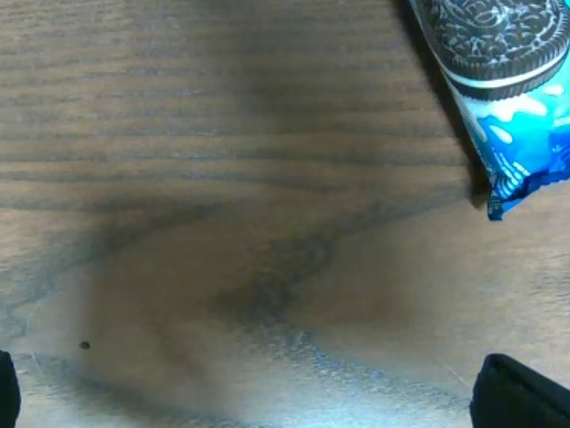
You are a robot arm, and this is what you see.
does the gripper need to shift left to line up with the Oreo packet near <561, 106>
no
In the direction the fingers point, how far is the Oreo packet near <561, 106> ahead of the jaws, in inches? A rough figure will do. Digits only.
2
